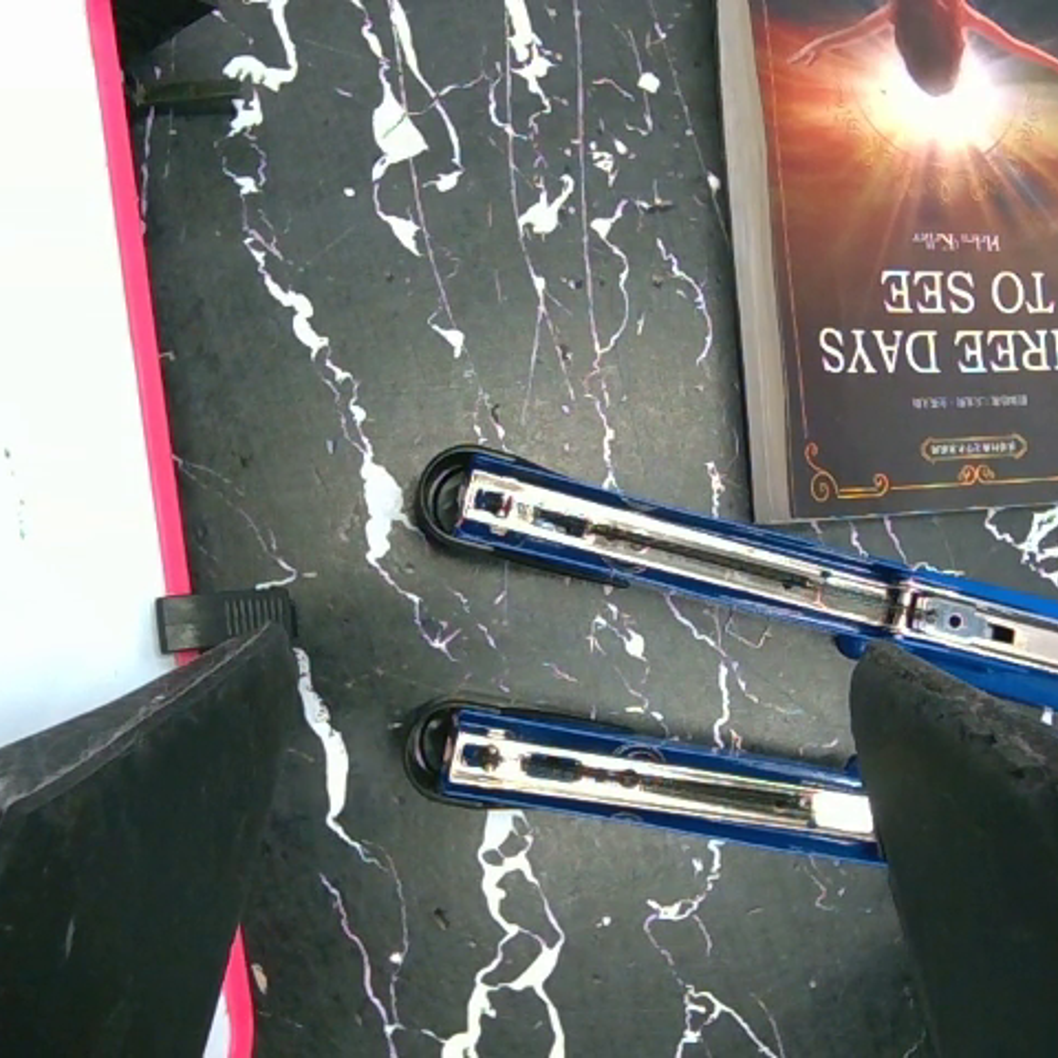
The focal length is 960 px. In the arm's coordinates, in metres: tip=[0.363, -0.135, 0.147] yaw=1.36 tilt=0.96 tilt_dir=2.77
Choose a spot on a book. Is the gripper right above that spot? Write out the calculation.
Book: at (931, 181)
Spot straight below the gripper: (470, 626)
Error right in the image ≈ 0.142 m
Error up in the image ≈ 0.140 m
Image right, in the arm's axes = (cos(yaw), sin(yaw)) = (cos(1.36), sin(1.36)) = (0.209, 0.978)
Image up, in the arm's axes = (-sin(yaw), cos(yaw)) = (-0.978, 0.209)
Move = error right × image right + error up × image up = 0.142 × (0.209, 0.978) + 0.140 × (-0.978, 0.209) = (-0.107, 0.168) m
New position = tip + move = (0.363, -0.135) + (-0.107, 0.168) = (0.256, 0.033) m
Distance to move = √((-0.107)² + 0.168²) = 0.199 m
Lined up (within 0.02 m)? 0.199 ≥ 0.02, so no
